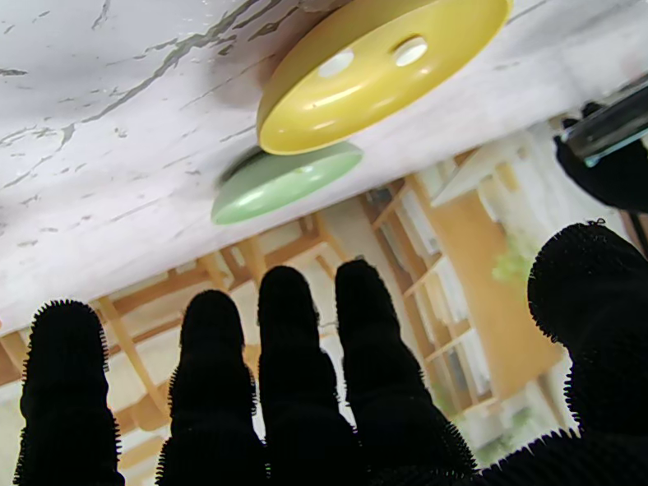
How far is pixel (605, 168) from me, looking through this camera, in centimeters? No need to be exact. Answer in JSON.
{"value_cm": 28}

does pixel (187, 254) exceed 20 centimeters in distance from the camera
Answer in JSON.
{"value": true}

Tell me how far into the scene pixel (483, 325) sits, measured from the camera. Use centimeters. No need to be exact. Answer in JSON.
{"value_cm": 74}

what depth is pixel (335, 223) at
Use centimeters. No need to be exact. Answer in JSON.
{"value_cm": 64}

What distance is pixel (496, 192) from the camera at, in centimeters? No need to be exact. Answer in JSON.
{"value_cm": 77}

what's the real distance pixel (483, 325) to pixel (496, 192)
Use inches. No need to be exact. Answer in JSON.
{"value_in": 9}

